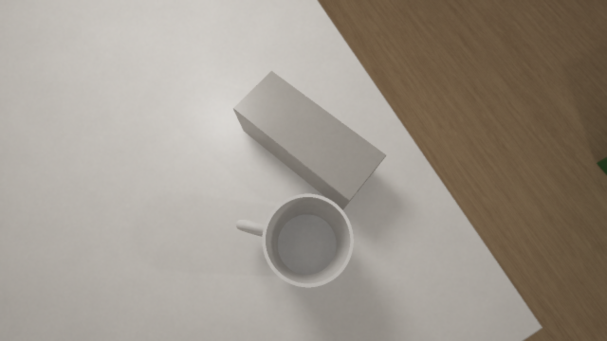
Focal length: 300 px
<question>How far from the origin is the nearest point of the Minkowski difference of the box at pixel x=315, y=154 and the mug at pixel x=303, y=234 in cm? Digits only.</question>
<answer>1.7</answer>
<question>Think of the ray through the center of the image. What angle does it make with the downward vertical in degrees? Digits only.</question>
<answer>17</answer>
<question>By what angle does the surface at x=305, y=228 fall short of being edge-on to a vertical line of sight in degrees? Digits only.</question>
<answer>90</answer>
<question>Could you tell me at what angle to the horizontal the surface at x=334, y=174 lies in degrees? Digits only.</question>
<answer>0</answer>
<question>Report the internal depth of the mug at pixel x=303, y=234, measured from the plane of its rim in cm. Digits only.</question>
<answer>8.9</answer>
